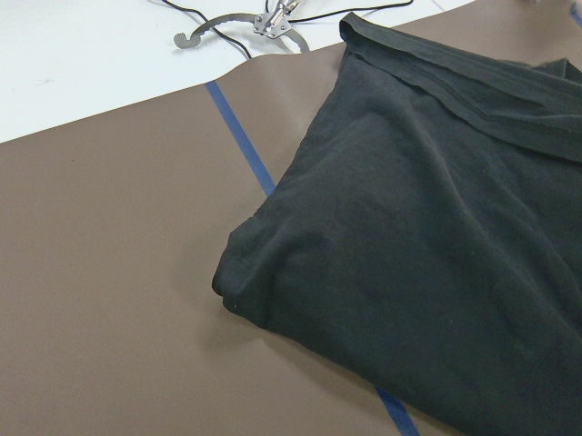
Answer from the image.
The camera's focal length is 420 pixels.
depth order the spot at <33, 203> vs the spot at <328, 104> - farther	The spot at <328, 104>.
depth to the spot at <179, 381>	253 mm.
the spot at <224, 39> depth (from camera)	577 mm.
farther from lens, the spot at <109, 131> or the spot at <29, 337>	The spot at <109, 131>.
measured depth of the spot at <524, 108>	374 mm.
